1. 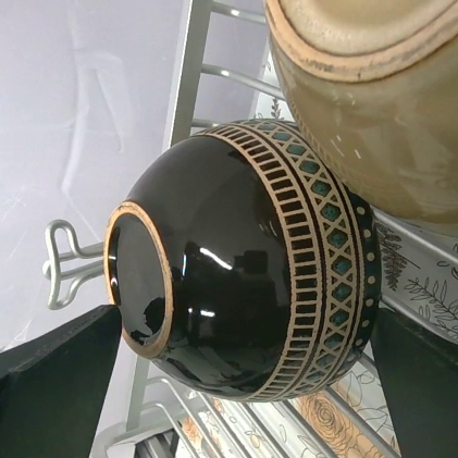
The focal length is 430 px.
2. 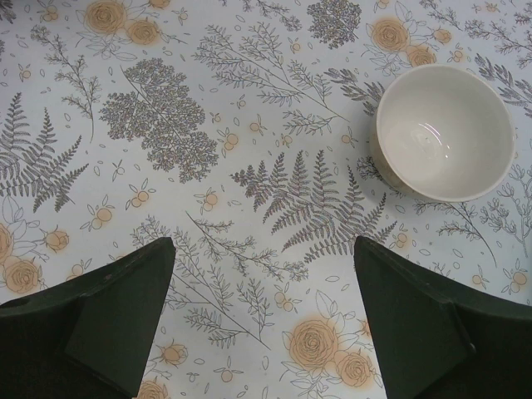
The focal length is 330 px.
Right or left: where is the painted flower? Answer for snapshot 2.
Left.

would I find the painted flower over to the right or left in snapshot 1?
Right.

